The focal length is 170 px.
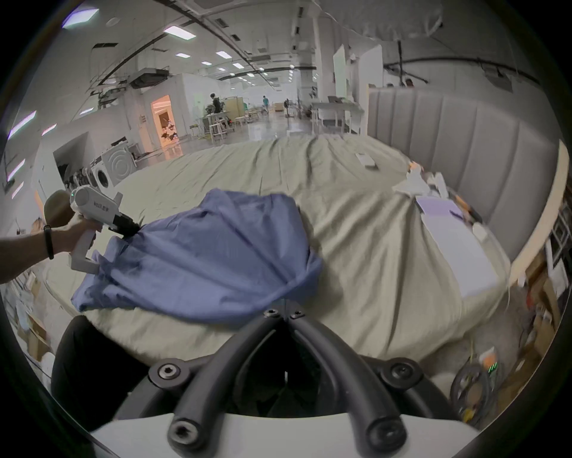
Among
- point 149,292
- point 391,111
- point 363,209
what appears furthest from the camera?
point 391,111

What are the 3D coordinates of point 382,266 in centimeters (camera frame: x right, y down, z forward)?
(15.4, 5.9, 23.8)

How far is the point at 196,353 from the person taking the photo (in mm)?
154

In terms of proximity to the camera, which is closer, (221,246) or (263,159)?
(221,246)

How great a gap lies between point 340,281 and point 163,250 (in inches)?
12.16

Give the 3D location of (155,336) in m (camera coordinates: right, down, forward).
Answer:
(-0.189, 0.154, 0.162)

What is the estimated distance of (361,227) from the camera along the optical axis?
308 millimetres

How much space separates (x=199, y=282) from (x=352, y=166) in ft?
1.841

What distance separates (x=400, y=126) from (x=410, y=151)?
0.142 meters

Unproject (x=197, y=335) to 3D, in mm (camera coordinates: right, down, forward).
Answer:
(-116, 139, 172)

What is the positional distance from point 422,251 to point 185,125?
7.947m

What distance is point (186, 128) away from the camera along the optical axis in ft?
17.746

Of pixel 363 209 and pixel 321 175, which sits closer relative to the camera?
pixel 363 209

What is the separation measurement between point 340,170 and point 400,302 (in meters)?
0.436

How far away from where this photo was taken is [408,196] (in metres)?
0.376

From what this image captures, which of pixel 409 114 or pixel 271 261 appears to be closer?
pixel 271 261

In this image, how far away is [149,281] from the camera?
22.0 cm

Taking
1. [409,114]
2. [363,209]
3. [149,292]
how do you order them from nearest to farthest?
[149,292], [363,209], [409,114]

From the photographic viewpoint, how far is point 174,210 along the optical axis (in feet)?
1.331

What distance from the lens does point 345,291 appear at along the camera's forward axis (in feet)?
0.706

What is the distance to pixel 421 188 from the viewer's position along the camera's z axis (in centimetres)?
39.9

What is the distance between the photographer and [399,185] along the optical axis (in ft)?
1.387

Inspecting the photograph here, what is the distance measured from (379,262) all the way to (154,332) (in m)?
0.366
